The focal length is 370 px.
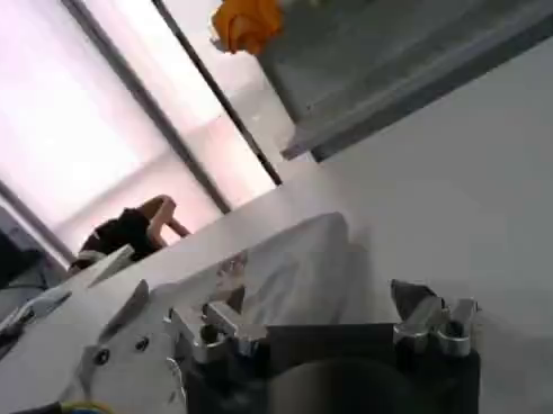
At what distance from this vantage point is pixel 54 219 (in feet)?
8.106

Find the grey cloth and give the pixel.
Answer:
[290, 270]

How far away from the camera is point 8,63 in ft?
6.578

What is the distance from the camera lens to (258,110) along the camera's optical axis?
1.758 m

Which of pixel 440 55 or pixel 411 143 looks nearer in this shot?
pixel 411 143

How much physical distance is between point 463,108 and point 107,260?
3.055 ft

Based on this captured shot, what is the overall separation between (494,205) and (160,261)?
540 mm

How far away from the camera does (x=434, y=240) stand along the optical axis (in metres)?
0.252

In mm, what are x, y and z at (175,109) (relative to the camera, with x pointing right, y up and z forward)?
(-499, 484, 1886)

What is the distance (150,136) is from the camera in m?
1.999

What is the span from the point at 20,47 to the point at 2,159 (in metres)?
0.734

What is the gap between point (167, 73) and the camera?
1805mm

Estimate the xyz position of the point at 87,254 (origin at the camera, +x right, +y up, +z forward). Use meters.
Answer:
(-0.932, -0.238, 1.897)

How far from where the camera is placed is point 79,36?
1842 millimetres

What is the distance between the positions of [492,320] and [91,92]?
217.2cm

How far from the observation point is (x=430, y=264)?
234mm

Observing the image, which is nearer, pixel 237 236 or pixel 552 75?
pixel 552 75

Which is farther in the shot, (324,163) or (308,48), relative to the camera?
(308,48)
